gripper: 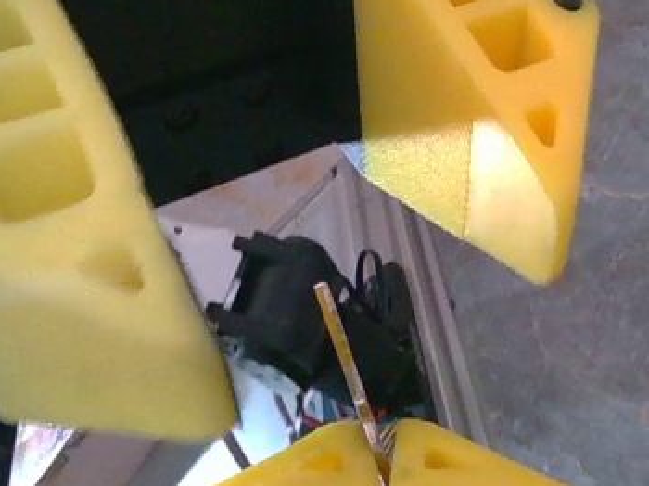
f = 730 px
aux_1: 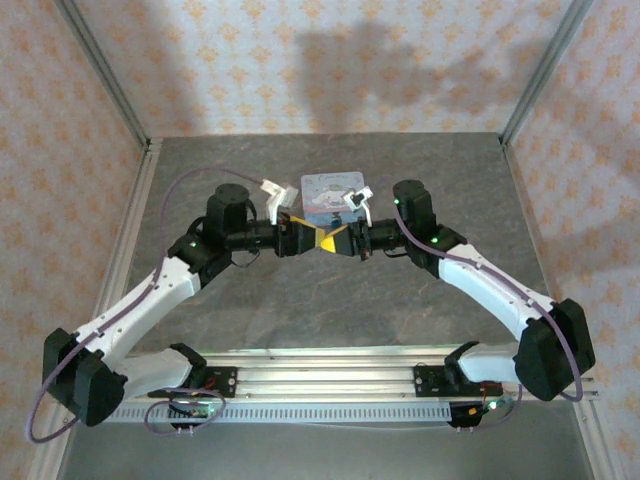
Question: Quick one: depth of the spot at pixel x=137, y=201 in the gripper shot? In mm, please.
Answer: I'd estimate 77 mm.

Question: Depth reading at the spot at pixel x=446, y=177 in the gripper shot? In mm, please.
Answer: It's about 110 mm away.

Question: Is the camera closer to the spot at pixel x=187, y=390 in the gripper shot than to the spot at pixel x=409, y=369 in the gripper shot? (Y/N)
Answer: Y

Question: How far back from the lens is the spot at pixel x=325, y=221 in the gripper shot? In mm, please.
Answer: Somewhere near 744 mm.

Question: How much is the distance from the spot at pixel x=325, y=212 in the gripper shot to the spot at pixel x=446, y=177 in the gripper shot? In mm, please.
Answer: approx 647 mm

